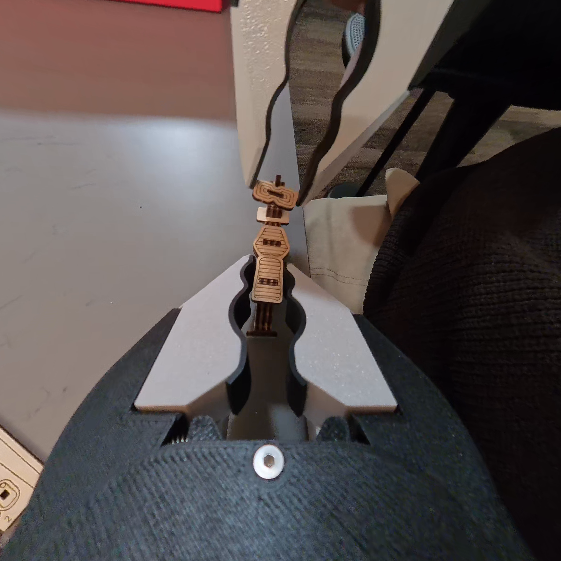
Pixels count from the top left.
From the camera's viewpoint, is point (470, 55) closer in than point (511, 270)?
Nope.
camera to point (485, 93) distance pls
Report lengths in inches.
9.3 in.
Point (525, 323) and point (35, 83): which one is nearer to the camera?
Point (525, 323).
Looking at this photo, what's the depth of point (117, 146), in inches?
7.3 in.
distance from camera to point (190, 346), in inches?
3.1 in.
